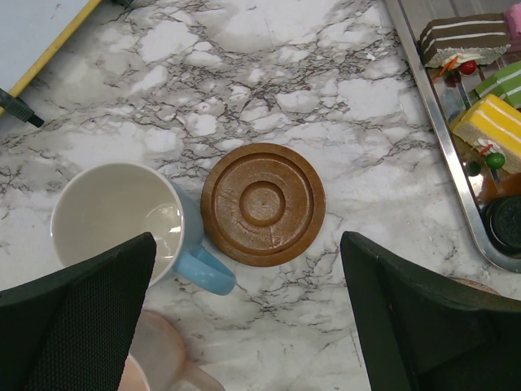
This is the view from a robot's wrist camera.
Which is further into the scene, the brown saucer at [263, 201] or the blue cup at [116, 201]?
the brown saucer
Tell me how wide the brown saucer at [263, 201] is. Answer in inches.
4.2 inches
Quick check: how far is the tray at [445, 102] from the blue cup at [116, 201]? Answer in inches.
11.8 inches
